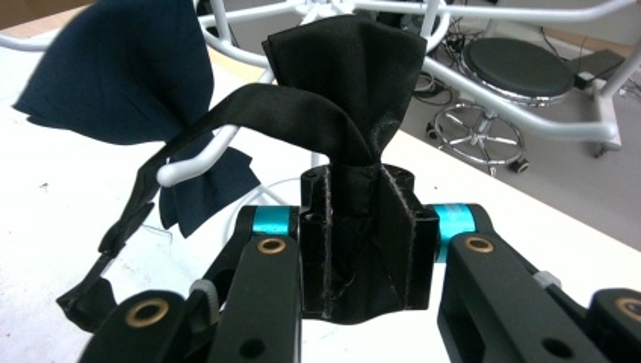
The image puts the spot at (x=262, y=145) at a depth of 14.3 inches.
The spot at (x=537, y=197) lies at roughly 47.5 inches from the camera.
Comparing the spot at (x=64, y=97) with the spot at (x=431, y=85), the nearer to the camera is the spot at (x=64, y=97).
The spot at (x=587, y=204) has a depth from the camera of 47.0 inches.
